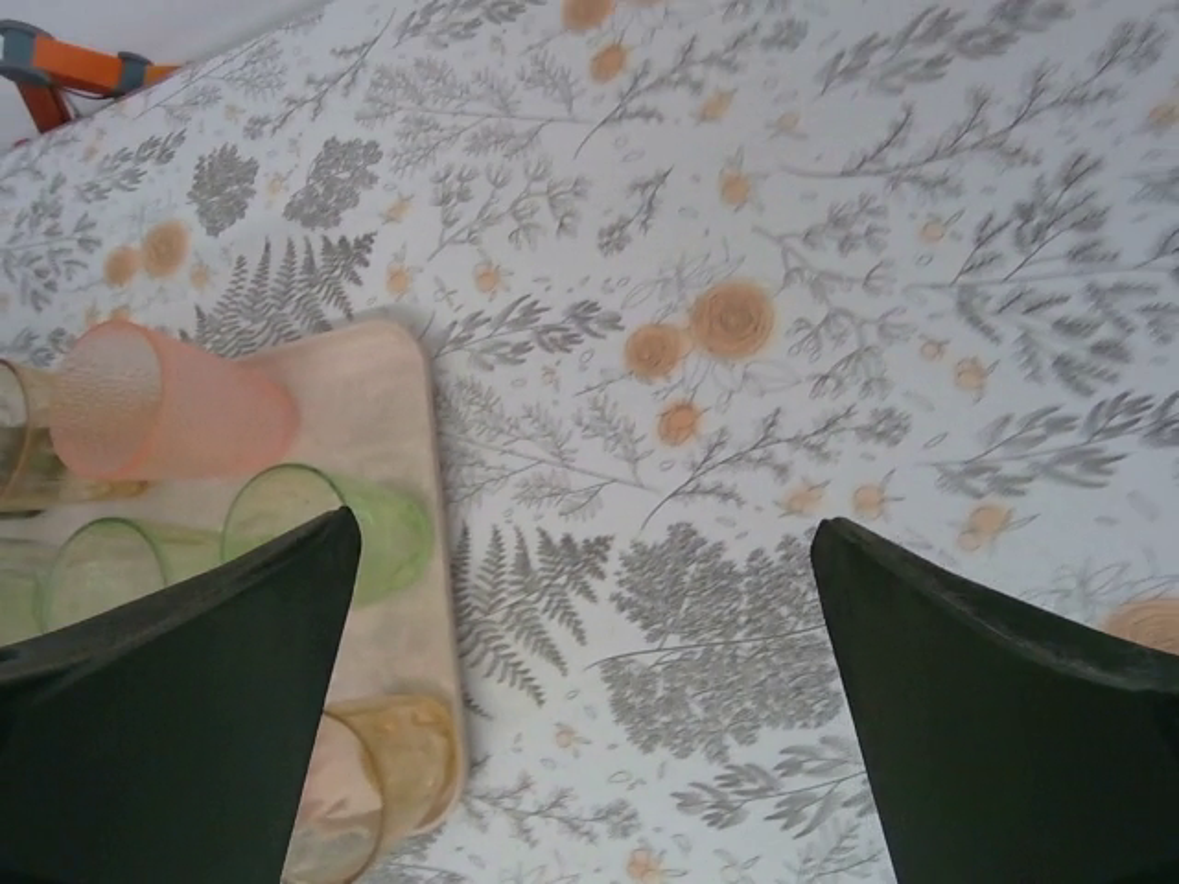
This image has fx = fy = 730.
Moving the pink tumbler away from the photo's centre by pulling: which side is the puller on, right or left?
left

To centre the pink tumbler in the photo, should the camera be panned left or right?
left

